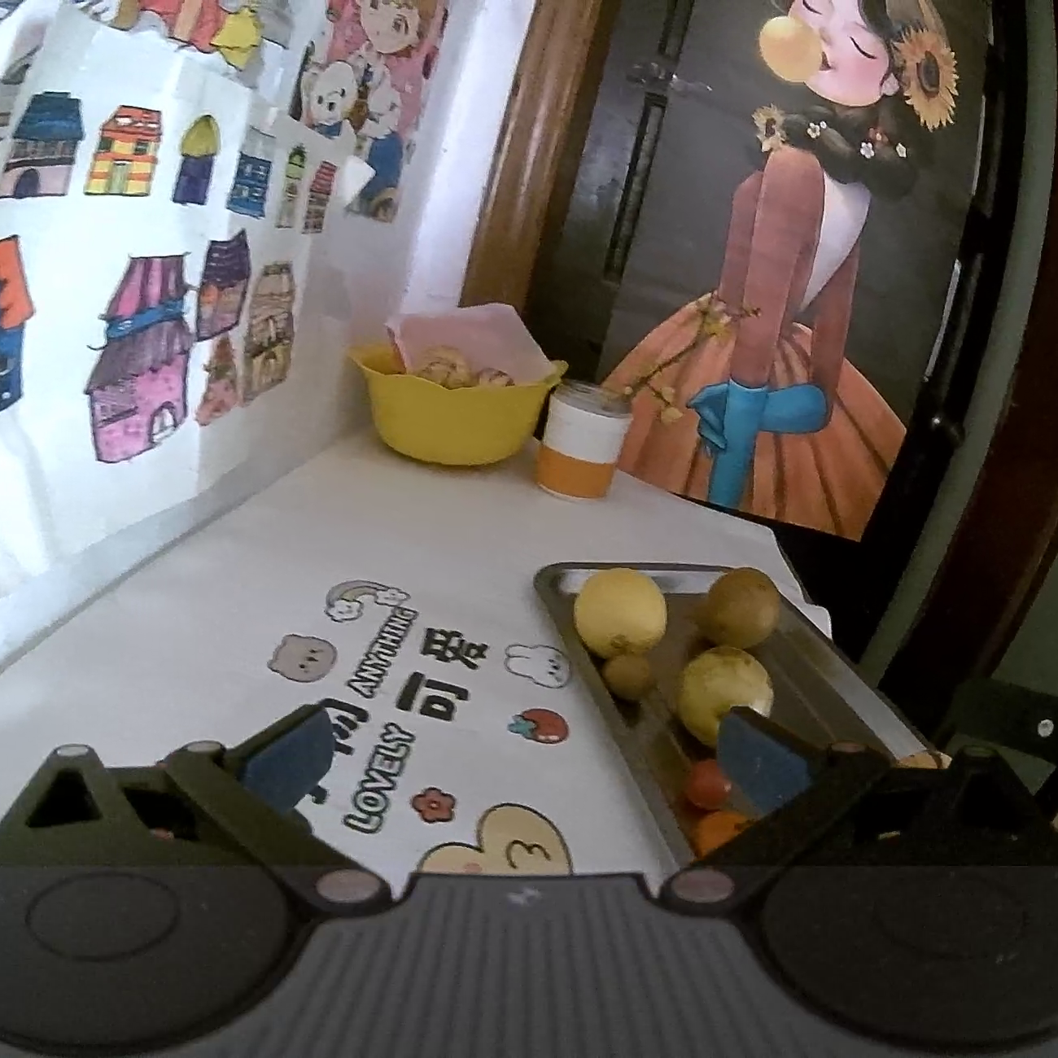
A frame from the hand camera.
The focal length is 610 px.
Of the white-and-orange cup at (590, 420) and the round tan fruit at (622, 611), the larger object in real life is the white-and-orange cup.
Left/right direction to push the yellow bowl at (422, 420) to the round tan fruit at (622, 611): right.
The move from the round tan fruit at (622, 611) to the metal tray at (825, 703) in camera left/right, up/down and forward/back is 14cm right, 6cm down and 1cm forward.
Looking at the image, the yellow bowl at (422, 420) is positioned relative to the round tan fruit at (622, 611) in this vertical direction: up.
